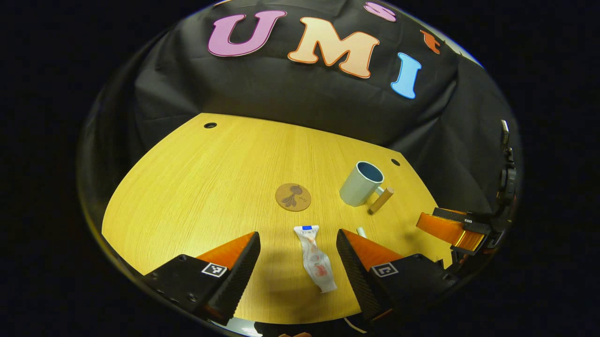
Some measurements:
**Question:** Give your best guess for how wide the round coaster is.
a. 0.085 m b. 0.164 m
**Answer:** a

**Question:** I need to know which of the cup and the toothpaste is farther from the camera.
a. the toothpaste b. the cup
**Answer:** b

